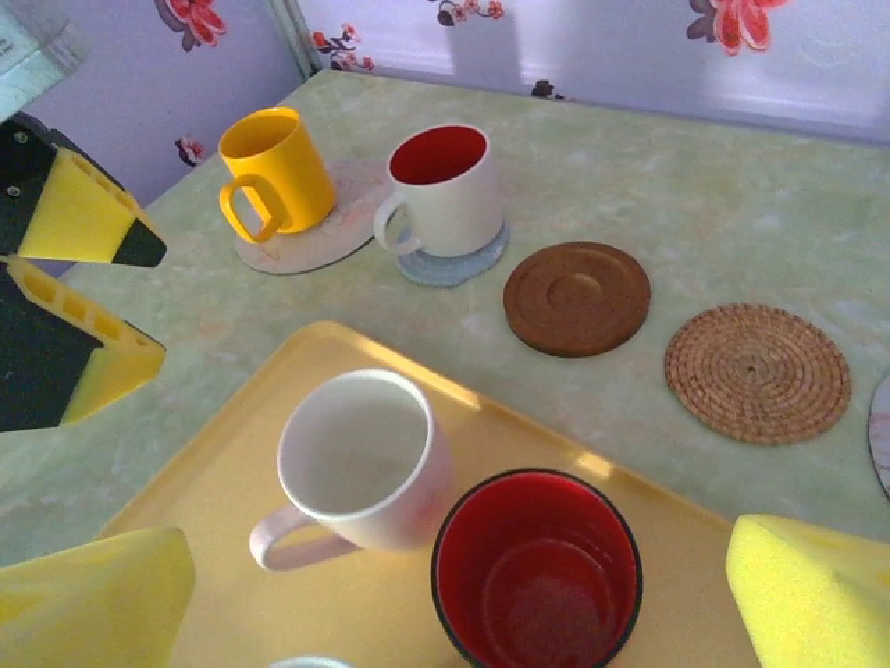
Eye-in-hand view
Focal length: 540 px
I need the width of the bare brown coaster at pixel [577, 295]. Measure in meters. 0.11 meters
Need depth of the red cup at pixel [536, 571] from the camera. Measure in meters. 0.30 meters
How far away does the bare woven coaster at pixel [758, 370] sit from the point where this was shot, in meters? 0.35 meters
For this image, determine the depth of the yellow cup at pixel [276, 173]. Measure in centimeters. 49 centimeters
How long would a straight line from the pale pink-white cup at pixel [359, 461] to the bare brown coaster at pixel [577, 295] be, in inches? 8 inches
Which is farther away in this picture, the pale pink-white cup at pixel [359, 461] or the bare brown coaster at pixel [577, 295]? the bare brown coaster
